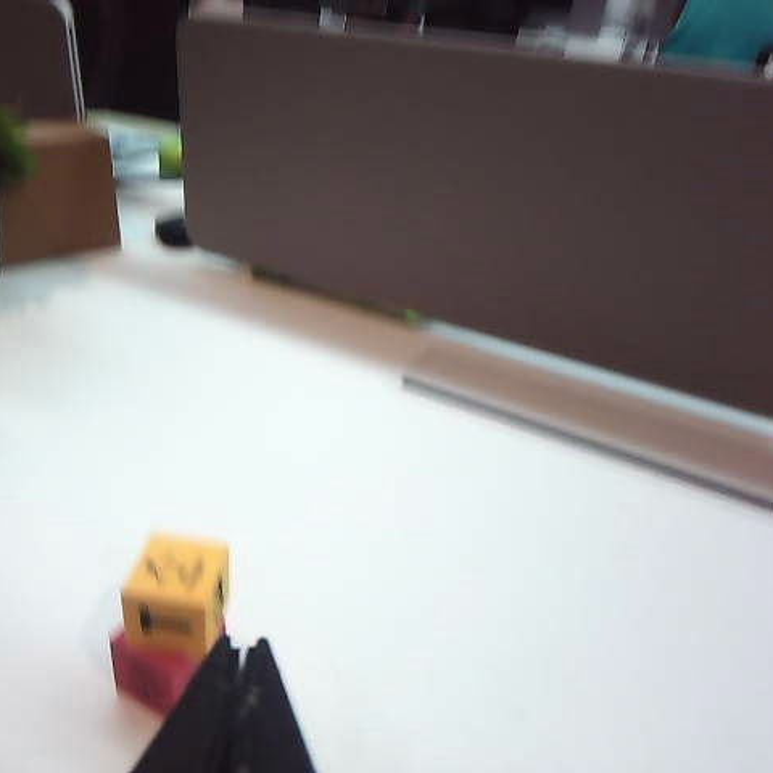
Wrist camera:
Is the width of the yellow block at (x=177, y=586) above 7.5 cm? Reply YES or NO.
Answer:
NO
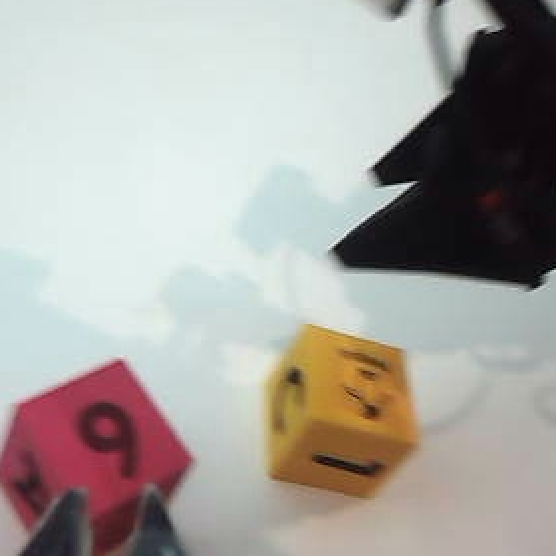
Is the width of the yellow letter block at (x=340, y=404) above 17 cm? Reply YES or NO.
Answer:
NO
